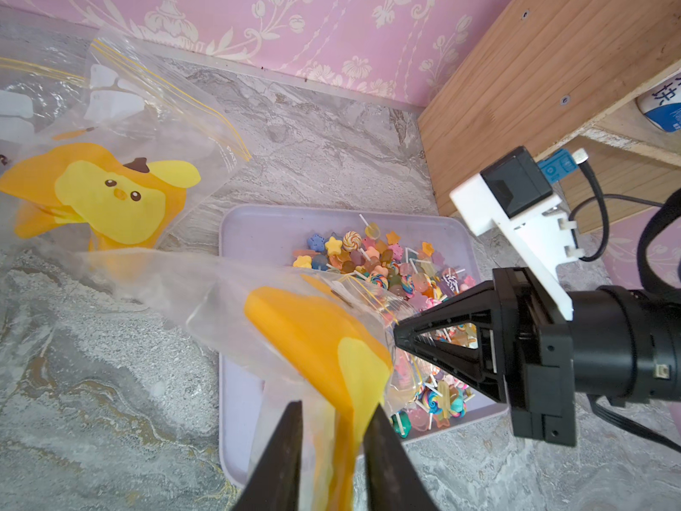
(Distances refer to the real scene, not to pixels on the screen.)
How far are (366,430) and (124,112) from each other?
0.31 m

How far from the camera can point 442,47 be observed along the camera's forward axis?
47.7 cm

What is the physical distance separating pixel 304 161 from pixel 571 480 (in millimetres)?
562

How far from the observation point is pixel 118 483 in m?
0.23

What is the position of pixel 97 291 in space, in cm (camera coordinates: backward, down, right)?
(-26.7, 3.2, -23.1)

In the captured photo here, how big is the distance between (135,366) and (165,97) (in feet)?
0.81

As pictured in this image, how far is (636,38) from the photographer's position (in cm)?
25.9

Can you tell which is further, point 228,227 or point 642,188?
point 642,188

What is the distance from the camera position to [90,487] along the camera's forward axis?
0.23 metres

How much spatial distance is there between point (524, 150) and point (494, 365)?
0.12m

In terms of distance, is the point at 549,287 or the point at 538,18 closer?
the point at 549,287

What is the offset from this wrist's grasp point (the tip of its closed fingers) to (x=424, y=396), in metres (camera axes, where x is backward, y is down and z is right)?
(-0.245, 0.106, 0.100)

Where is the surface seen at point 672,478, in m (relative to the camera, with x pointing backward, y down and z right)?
(-0.491, 0.345, 0.548)

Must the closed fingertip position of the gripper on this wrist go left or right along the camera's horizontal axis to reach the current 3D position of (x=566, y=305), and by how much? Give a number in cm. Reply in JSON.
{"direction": "right", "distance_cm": 12.5}

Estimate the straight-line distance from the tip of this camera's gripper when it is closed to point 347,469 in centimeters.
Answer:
1.7

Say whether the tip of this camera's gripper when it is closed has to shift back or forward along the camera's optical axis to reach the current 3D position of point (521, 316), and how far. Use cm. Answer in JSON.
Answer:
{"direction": "forward", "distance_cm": 8.5}

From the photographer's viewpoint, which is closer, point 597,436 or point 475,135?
point 475,135

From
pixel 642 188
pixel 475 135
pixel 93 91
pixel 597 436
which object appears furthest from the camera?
pixel 642 188

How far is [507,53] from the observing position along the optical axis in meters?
0.37

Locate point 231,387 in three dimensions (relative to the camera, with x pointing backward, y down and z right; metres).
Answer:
(-0.280, 0.121, -0.107)

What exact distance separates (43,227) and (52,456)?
0.17 metres

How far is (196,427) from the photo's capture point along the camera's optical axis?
0.26 metres

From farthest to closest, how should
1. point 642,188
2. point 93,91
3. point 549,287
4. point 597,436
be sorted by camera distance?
point 642,188 > point 597,436 > point 93,91 > point 549,287

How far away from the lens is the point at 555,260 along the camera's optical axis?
174 millimetres

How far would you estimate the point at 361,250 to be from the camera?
1.232 feet

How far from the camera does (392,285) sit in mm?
344
